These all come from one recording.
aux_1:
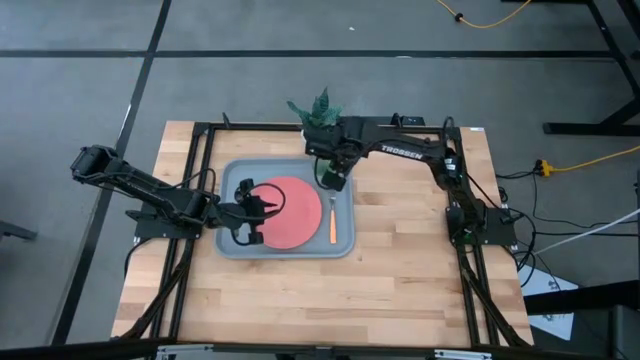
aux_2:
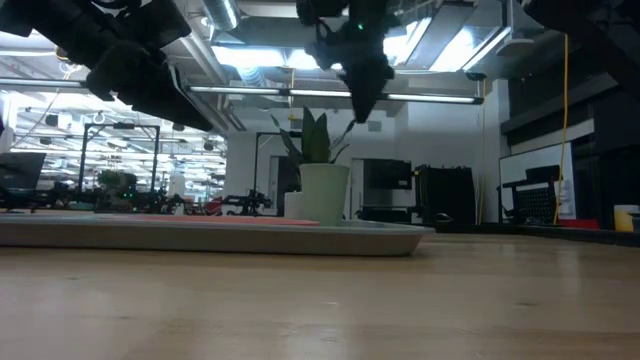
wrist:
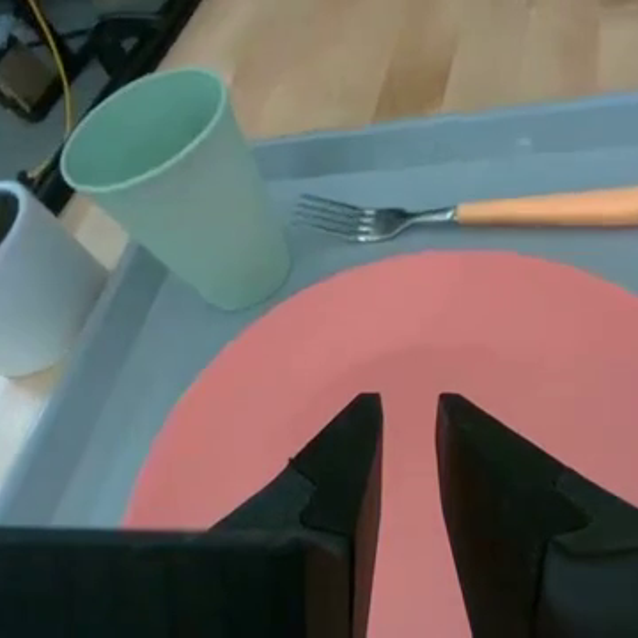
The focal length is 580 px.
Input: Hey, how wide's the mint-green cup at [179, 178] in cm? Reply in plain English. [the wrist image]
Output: The mint-green cup at [179, 178]: about 6.8 cm.
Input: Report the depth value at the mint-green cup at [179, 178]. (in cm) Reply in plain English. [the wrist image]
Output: 24.1 cm from the camera.
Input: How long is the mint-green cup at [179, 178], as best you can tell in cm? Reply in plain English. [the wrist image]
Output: It's 11.6 cm long.
